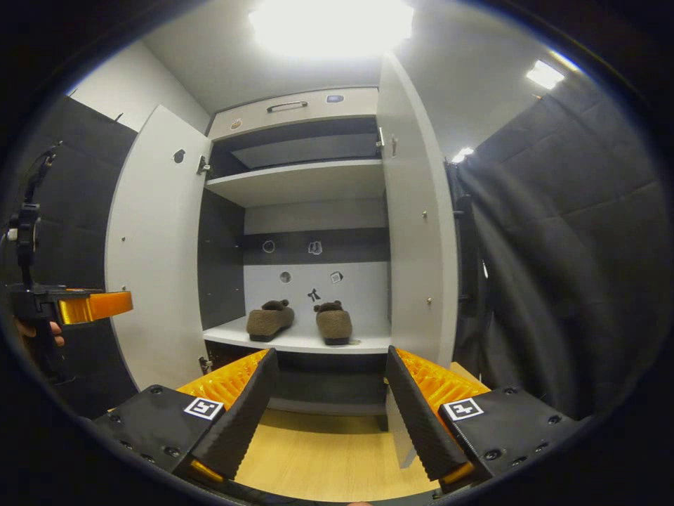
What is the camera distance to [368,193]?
2.262 feet

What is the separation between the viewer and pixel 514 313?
0.80 meters

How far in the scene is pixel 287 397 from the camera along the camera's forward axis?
1.556ft

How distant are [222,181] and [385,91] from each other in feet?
1.53

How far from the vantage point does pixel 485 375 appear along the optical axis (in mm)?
887

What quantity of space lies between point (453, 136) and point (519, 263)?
43.99 inches

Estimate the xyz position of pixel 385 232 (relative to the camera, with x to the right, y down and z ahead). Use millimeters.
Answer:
(160, -75, 726)

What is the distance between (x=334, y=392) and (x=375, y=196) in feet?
2.27

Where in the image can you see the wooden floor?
[326,457]

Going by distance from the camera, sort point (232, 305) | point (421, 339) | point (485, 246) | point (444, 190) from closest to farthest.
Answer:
point (444, 190)
point (421, 339)
point (232, 305)
point (485, 246)

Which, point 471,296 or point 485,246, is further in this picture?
point 485,246

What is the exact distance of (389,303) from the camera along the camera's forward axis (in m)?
0.71

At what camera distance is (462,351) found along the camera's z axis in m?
1.03

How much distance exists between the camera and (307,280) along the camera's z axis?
2.429ft

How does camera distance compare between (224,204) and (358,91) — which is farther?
(224,204)

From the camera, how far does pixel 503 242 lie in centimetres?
91.8

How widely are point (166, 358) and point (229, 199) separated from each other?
567 mm

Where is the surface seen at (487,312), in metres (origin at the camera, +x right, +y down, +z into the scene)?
(0.847, 0.370, 1.019)
